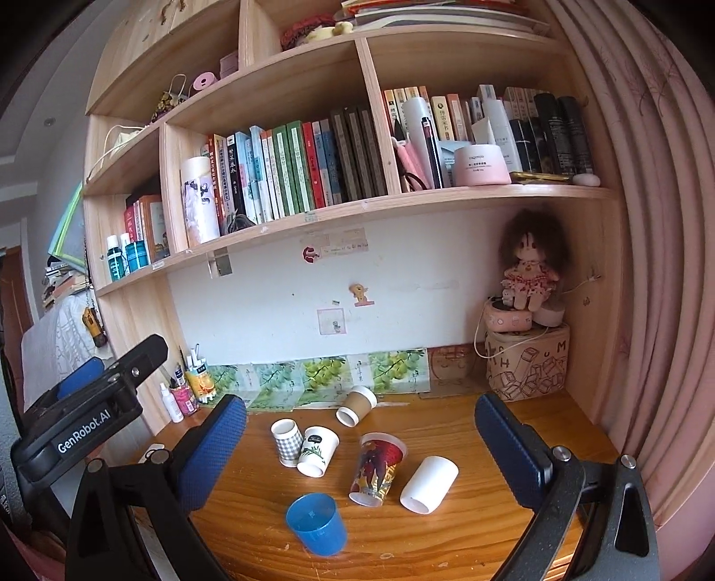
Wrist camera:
| the brown paper cup at (356, 404) overall length (centimetres) | 10.3 |
| depth at the wooden desk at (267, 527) (centimetres) | 34.0 |
| shallower of the white cup at (430, 477) and the patterned box | white cup |
| viewer distance to the leaf-print cup at (316, 450) (centimetres) | 45.7 |
| the colourful printed cup at (378, 467) camera depth (centimetres) | 38.7 |
| farther from camera (the brown paper cup at (356, 404) vs the grey checked cup at (287, 441)) | brown paper cup |
